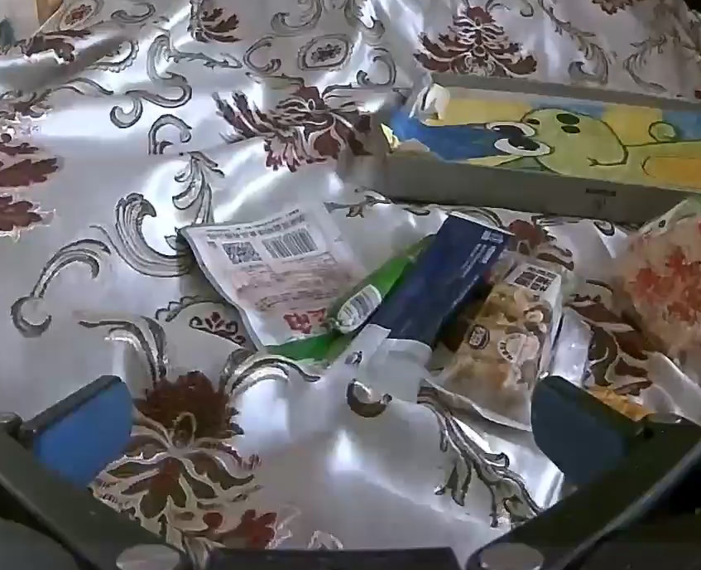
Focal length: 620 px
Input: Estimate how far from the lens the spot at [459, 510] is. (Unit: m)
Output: 0.231 m
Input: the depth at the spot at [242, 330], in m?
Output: 0.312 m
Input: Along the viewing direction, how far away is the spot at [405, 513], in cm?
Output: 21.6 cm
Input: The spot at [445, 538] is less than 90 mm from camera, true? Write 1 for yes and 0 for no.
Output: 0
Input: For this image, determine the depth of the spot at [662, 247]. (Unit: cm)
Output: 35.4 cm
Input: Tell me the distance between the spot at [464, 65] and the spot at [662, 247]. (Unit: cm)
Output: 42.4 cm
